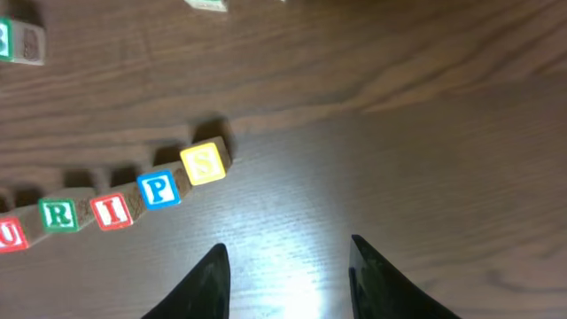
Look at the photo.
How wide is the yellow cube at [205, 158], so I know how far to open the claw?
I'd put it at 37 millimetres.

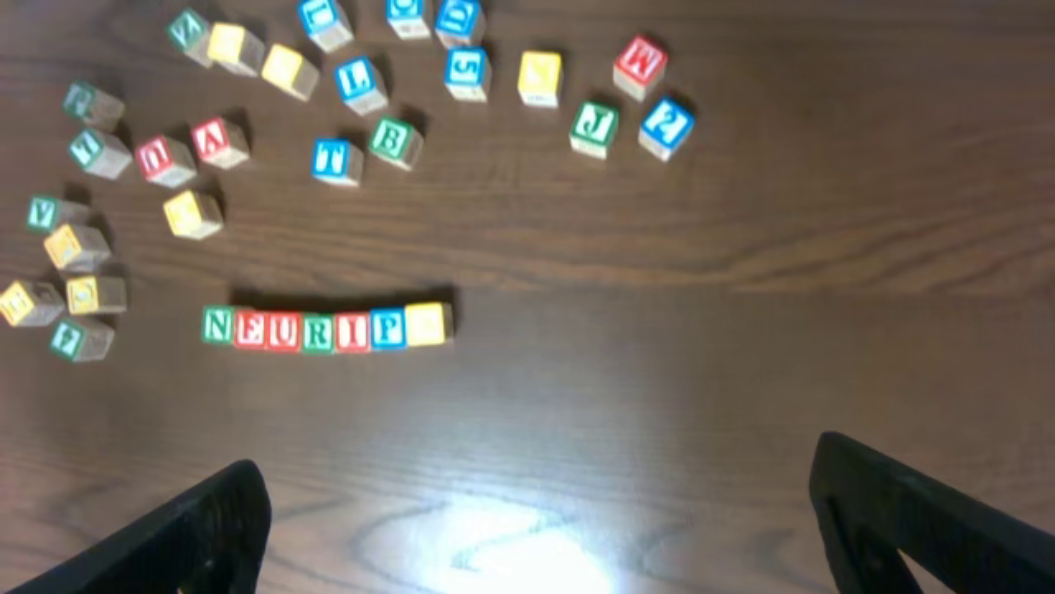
How wide is the green cube at [595, 124], so I know how far to open the claw?
I'd put it at 33 millimetres.

